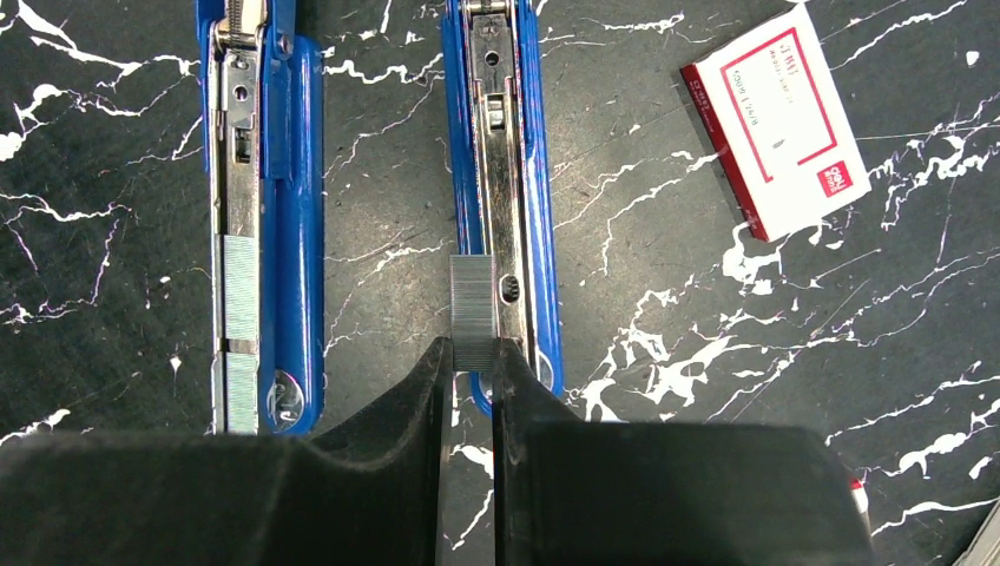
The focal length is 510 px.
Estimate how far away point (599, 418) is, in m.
0.210
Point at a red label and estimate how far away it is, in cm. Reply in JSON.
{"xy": [835, 177], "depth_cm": 17.5}
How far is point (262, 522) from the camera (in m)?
0.034
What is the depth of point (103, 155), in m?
0.184
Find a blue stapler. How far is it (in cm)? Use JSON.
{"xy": [262, 81], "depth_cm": 15.3}
